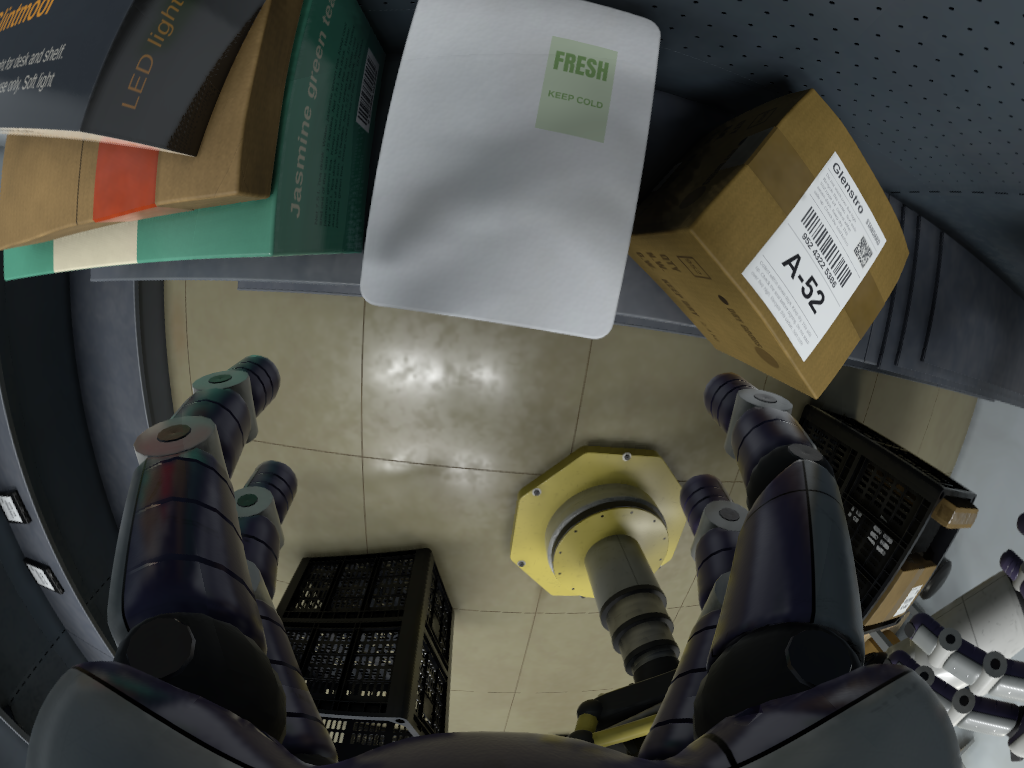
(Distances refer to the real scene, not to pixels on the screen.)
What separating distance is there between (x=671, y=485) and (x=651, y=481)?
7.3cm

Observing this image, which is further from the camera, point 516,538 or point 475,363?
point 516,538

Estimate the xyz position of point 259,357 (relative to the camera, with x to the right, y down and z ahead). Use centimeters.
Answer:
(-12.1, -1.3, 17.6)

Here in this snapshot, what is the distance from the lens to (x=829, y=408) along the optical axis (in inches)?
47.66

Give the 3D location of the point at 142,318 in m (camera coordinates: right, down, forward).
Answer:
(-1.071, -0.190, 0.878)

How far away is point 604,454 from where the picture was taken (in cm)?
114.5

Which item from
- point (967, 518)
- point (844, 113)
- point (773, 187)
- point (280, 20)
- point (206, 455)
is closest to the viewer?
point (206, 455)

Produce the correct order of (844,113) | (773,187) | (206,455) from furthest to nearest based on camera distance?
(844,113) → (773,187) → (206,455)

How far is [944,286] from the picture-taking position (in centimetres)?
43.5

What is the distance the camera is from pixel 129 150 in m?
0.155

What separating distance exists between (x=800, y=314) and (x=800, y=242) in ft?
0.184

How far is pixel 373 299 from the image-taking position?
28.6 cm

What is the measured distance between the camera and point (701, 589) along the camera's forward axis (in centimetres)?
14.4

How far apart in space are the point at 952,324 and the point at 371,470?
4.770 feet

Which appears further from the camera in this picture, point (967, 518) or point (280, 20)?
point (967, 518)

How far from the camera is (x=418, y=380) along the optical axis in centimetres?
109.8

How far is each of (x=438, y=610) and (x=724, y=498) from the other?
1268mm

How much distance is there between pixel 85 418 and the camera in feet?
2.992

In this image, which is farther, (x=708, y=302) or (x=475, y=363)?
(x=475, y=363)

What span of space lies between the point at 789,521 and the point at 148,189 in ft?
1.072

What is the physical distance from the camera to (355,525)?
1.229 meters

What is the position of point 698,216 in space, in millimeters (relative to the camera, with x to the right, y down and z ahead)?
(126, -113, 250)

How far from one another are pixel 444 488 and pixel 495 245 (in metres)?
1.023
